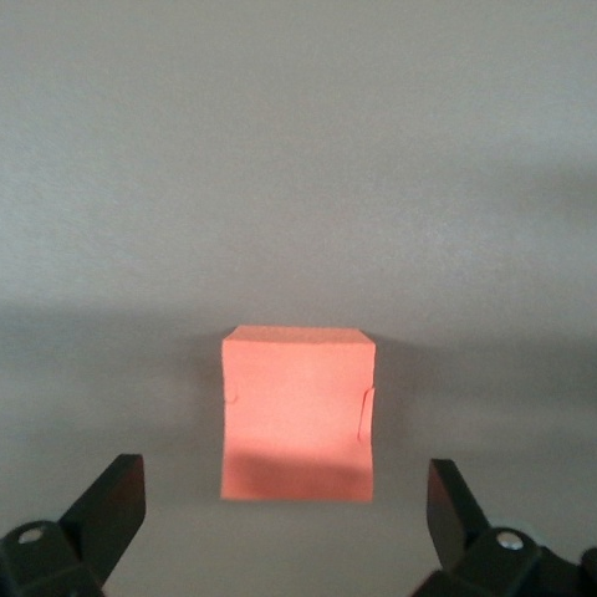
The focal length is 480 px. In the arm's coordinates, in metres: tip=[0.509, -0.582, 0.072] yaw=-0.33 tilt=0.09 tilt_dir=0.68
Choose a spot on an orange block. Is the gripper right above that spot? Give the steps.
Orange block: at (297, 413)
Spot straight below the gripper: (287, 467)
Gap right in the image ≈ 0.005 m
Gap up in the image ≈ 0.021 m
Image right, in the arm's axes = (cos(yaw), sin(yaw)) = (cos(-0.33), sin(-0.33)) = (0.946, -0.324)
Image up, in the arm's axes = (-sin(yaw), cos(yaw)) = (0.324, 0.946)
Move = gap right × image right + gap up × image up = 0.005 × (0.946, -0.324) + 0.021 × (0.324, 0.946) = (0.012, 0.018) m
New position = tip + move = (0.509, -0.582) + (0.012, 0.018) = (0.521, -0.564) m
Length of the move = √(0.012² + 0.018²) = 0.022 m
Lined up (within 0.02 m)? 0.022 ≥ 0.02, so no
